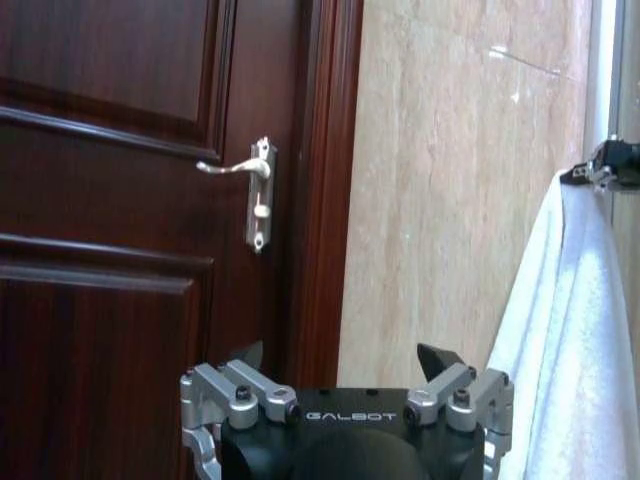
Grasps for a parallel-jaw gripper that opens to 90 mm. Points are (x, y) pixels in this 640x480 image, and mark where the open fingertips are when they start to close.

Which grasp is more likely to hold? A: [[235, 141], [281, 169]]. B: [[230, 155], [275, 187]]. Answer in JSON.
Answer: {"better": "B", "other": "slips"}

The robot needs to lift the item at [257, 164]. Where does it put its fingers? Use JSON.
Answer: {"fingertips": [[234, 158], [234, 185]]}

